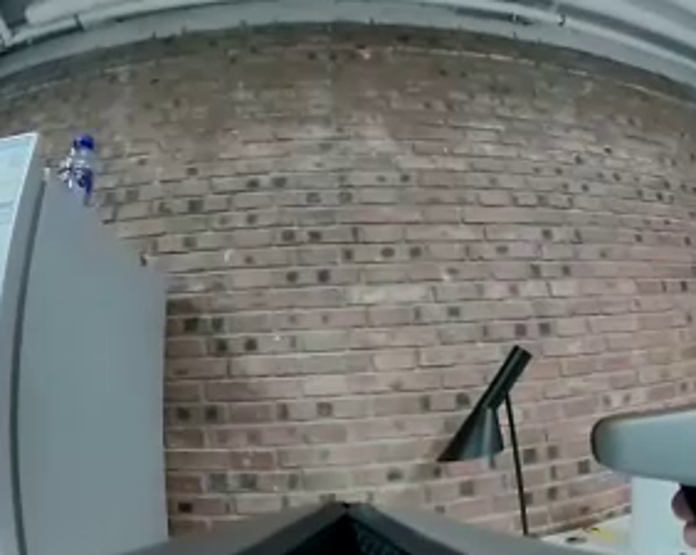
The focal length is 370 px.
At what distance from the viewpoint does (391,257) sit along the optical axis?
1009mm

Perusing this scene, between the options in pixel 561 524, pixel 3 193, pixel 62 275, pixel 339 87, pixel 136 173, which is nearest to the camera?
pixel 3 193

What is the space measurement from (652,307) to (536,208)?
51.9 centimetres

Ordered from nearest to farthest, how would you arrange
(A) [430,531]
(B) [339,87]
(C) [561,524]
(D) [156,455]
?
(A) [430,531]
(D) [156,455]
(C) [561,524]
(B) [339,87]

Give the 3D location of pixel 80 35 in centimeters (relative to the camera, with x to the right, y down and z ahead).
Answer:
(-109.8, -103.8, 123.2)

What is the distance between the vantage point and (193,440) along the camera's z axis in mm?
826

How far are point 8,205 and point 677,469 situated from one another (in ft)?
2.040

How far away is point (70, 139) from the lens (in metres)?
1.072

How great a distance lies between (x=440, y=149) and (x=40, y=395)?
45.53 inches

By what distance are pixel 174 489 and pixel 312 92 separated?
1.236 metres

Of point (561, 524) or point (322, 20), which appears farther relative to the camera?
point (322, 20)

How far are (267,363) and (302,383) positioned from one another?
100mm

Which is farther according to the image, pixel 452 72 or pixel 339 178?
pixel 452 72

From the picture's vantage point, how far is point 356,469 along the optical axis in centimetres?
83.4

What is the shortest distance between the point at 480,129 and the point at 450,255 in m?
0.481

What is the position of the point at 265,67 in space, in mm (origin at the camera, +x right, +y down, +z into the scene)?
(-279, -726, 1197)

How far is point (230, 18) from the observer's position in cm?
126.0

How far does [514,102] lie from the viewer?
1.232 metres

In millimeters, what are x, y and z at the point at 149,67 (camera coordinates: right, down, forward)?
(-707, -773, 1180)

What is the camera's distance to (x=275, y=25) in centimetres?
127.2

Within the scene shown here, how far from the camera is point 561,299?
3.321ft

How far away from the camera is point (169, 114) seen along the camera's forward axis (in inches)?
43.89
